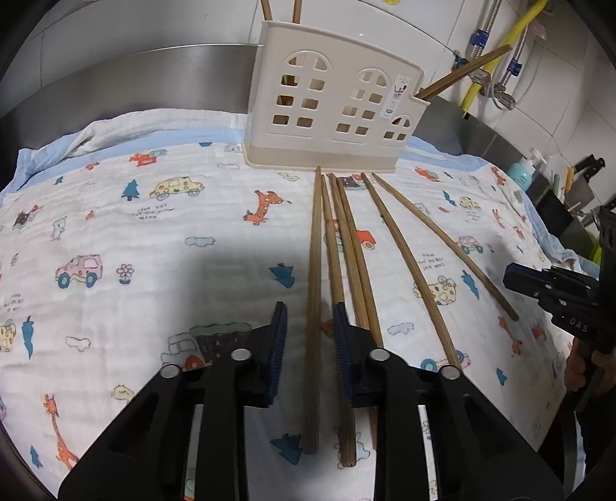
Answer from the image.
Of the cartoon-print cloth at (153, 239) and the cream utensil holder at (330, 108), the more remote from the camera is the cream utensil holder.
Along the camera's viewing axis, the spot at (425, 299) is 0.167 m out.
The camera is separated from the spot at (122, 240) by 0.134 m.
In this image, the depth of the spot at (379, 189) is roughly 0.248 m.
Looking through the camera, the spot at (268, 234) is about 0.171 m away.
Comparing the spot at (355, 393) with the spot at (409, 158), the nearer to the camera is the spot at (355, 393).
